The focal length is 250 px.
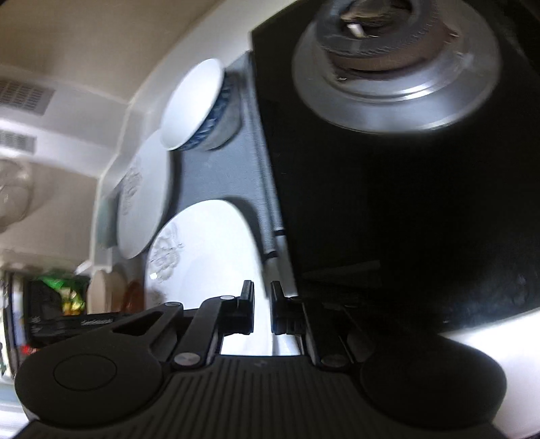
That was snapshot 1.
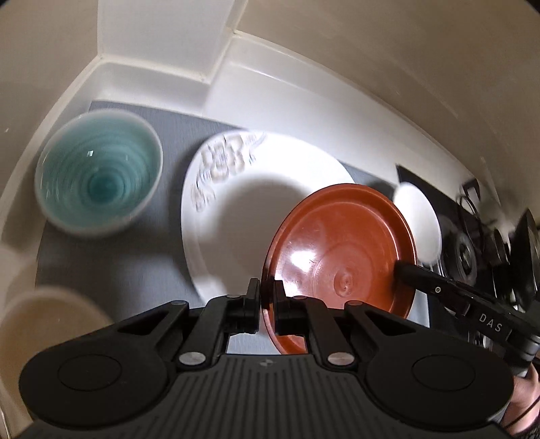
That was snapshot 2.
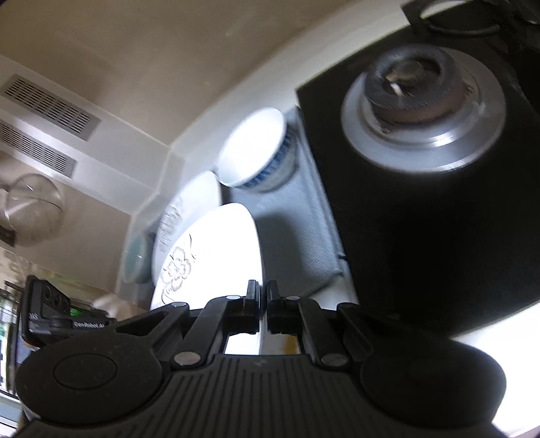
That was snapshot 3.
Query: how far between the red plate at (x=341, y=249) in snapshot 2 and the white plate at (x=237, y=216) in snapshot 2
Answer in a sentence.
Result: Between the red plate at (x=341, y=249) in snapshot 2 and the white plate at (x=237, y=216) in snapshot 2, the distance is 11.1 centimetres.
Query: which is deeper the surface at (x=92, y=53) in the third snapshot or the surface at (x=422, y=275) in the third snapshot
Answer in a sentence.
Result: When the surface at (x=92, y=53) in the third snapshot and the surface at (x=422, y=275) in the third snapshot are compared by camera distance, the farther is the surface at (x=92, y=53) in the third snapshot.
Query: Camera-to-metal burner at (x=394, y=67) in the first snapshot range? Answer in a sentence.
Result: The metal burner at (x=394, y=67) in the first snapshot is at a depth of 13.1 centimetres.
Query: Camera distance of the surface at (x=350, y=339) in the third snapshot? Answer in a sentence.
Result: Looking through the camera, the surface at (x=350, y=339) in the third snapshot is about 7.0 centimetres away.
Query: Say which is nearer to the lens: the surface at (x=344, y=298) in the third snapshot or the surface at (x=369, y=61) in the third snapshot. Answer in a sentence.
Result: The surface at (x=344, y=298) in the third snapshot and the surface at (x=369, y=61) in the third snapshot differ in depth, and the closer of them is the surface at (x=344, y=298) in the third snapshot.
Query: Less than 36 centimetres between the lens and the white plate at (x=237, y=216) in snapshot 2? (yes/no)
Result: yes
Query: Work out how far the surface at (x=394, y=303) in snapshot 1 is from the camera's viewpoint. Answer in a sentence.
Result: The camera is separated from the surface at (x=394, y=303) in snapshot 1 by 13.4 centimetres.
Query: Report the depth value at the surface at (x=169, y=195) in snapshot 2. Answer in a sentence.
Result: The surface at (x=169, y=195) in snapshot 2 lies at roughly 22.6 centimetres from the camera.
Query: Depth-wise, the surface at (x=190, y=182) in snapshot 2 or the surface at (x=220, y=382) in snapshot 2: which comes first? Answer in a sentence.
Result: Of the surface at (x=220, y=382) in snapshot 2 and the surface at (x=190, y=182) in snapshot 2, the one nearer the lens is the surface at (x=220, y=382) in snapshot 2.
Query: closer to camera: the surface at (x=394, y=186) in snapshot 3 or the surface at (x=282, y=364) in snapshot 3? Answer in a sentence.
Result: Measured from the camera, the closer of the surface at (x=394, y=186) in snapshot 3 and the surface at (x=282, y=364) in snapshot 3 is the surface at (x=282, y=364) in snapshot 3.
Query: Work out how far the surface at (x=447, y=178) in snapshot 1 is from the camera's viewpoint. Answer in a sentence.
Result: Looking through the camera, the surface at (x=447, y=178) in snapshot 1 is about 12.1 centimetres away.
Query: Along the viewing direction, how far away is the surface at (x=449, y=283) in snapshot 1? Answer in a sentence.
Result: The estimated depth of the surface at (x=449, y=283) in snapshot 1 from the camera is 11.3 centimetres.
